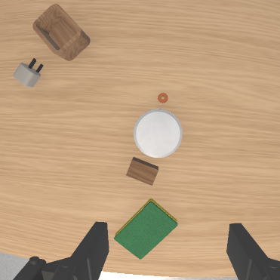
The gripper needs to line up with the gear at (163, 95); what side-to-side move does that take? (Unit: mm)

3 to the left

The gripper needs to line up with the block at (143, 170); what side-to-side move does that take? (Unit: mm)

40 to the left

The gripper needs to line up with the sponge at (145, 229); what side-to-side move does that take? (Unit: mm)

38 to the left

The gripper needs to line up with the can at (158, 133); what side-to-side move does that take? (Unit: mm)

11 to the left

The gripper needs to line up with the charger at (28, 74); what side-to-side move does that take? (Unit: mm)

260 to the left

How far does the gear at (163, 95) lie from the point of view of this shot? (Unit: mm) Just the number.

472

